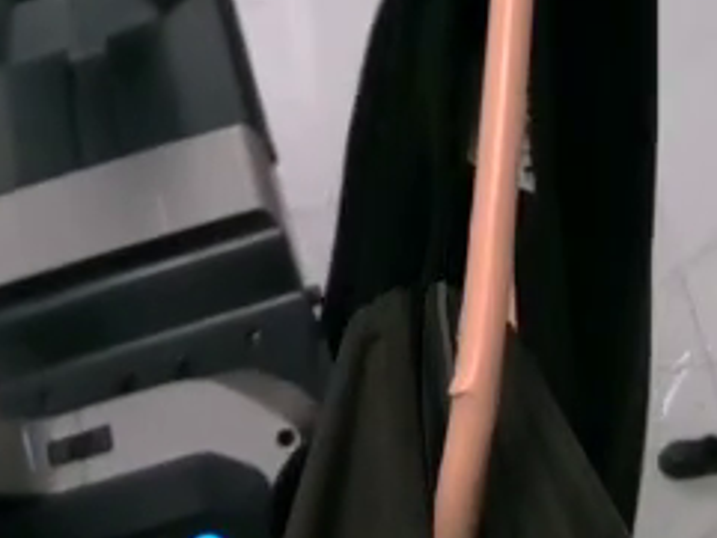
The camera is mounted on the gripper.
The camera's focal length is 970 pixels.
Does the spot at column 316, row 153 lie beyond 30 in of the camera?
yes
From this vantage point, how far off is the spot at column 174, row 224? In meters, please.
about 0.410 m
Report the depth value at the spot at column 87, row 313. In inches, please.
about 16.1 in
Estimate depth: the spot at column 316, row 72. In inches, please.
about 56.7 in
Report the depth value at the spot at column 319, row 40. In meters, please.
about 1.476 m
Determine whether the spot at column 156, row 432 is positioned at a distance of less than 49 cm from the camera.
yes
